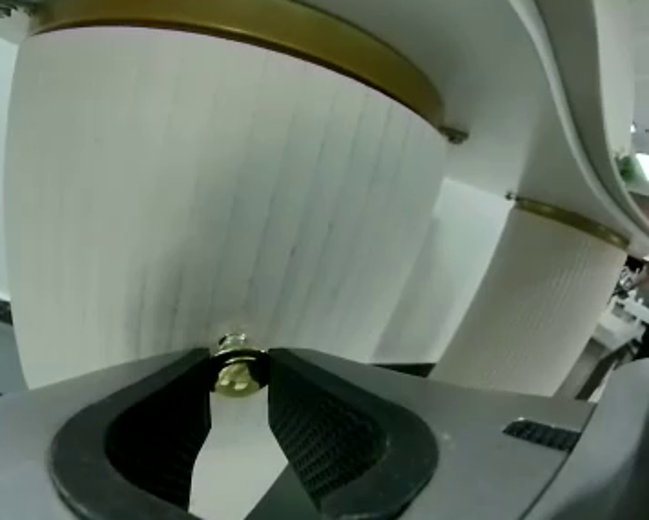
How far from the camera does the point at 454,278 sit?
3.179 feet

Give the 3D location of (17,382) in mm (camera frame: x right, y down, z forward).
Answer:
(-692, 345, 380)

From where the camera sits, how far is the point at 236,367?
0.099 metres

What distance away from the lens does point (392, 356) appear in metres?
1.009

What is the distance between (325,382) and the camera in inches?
3.27

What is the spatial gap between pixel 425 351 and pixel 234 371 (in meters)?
1.093

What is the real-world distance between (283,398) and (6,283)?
898mm

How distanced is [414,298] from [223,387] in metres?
0.901

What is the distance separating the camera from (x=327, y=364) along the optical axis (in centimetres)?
9.5

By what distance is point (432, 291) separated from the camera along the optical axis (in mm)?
953

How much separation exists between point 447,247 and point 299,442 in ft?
2.980

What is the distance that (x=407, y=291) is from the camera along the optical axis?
0.911 meters

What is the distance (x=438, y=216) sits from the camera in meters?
0.843

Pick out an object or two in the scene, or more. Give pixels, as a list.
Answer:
- brass band [245, 24]

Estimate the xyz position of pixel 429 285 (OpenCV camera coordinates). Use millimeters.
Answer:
(342, 86, 936)
